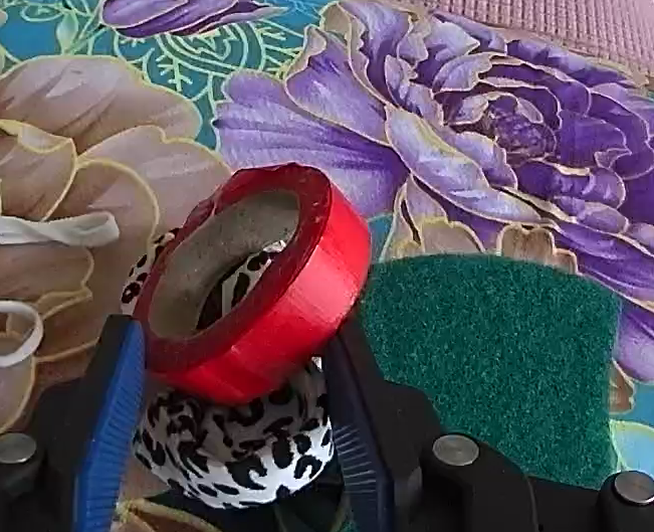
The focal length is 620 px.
[request] Depth of point column 287, row 17 from the viewer? (in cm) Just the number.
[reply] 25.5
[request] How far is point column 287, row 17 located from point column 252, row 193? (in cm) Just the number.
[reply] 15.5
[request] distance from camera to point column 252, row 193? (in cm) Just the number.
[reply] 13.1
[request] Checking: how far is point column 549, row 50 from my camera right now? (in cm) Just the number.
[reply] 26.0
[request] Please report the distance between the lens and point column 416, row 502. (in cm) Just the number.
[reply] 7.8
